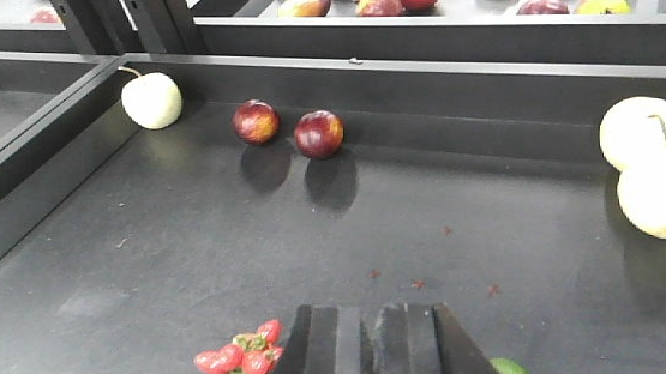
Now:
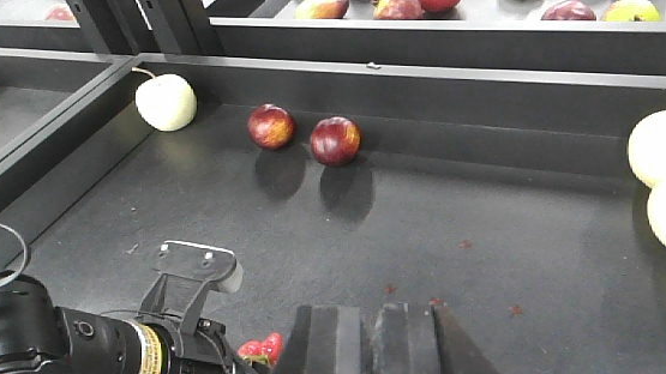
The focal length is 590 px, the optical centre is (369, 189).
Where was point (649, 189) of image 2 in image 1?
[619, 173]
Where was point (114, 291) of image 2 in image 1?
[104, 284]
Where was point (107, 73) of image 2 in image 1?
[93, 73]
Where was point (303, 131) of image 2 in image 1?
[287, 125]
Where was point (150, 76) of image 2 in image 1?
[136, 75]
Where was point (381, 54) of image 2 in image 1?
[362, 50]
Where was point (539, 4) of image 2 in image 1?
[515, 0]
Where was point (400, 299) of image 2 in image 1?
[384, 284]
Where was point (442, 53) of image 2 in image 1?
[422, 48]
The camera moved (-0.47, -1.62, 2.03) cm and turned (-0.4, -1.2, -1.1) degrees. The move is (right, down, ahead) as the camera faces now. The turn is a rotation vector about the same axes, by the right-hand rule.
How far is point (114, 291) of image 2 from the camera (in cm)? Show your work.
Match in image 1: (104, 284)
Lens distortion: small
Without the rotation = (104, 284) rotated by (0.4, 1.2, 1.1) degrees = (117, 274)
Shift in y = 274 − 291 = -17 px
Pixels from centre = 274 − 189 = 85 px
Depth = (focal length × move down − pixels from centre × move ahead) / shift = (590 × (-1.62) − 85 × 2.03) / (-17) = (-955.8 − 172.55) / (-17) = -1128.35 / (-17) = 66.4 cm
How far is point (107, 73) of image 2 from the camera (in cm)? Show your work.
Match in image 1: (93, 73)
Lens distortion: small
Without the rotation = (93, 73) rotated by (0.4, 1.2, 1.1) degrees = (110, 65)
Shift in y = 65 − 73 = -8 px, too small to triangulate
Depth ≈ 94.0 cm
